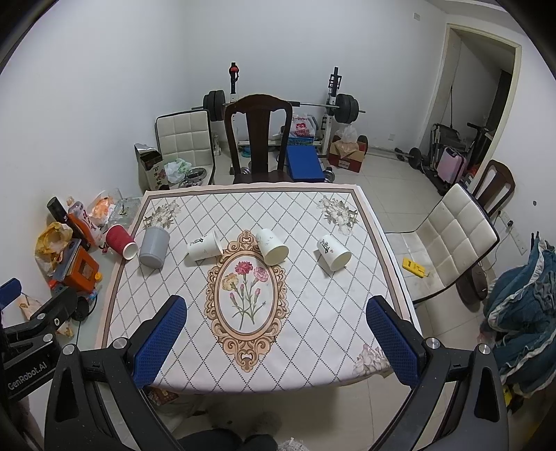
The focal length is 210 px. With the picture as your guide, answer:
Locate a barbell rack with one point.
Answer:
(296,104)

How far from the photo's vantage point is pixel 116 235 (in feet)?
1.77

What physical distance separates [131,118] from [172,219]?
0.79 meters

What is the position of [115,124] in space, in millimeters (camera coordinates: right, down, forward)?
(-819, -569, 749)

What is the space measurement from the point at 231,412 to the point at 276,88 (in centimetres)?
263.2

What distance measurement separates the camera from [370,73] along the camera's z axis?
5.510 ft

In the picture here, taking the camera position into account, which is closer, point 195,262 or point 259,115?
point 195,262

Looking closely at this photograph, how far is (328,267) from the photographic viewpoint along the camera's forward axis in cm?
58.6

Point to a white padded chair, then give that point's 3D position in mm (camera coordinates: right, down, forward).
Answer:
(448,243), at (877, 41, 830)

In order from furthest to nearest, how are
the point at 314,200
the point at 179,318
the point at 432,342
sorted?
1. the point at 314,200
2. the point at 179,318
3. the point at 432,342

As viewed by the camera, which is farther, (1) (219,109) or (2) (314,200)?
(1) (219,109)

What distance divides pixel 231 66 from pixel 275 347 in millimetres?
2091

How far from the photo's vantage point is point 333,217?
714 millimetres

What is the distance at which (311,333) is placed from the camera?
0.47 m

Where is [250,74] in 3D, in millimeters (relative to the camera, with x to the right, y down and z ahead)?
(-263, -1610, 1679)

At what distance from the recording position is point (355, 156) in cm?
203.4

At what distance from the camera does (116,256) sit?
57.6 cm

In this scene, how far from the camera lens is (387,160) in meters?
2.44

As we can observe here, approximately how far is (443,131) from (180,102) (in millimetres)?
3141
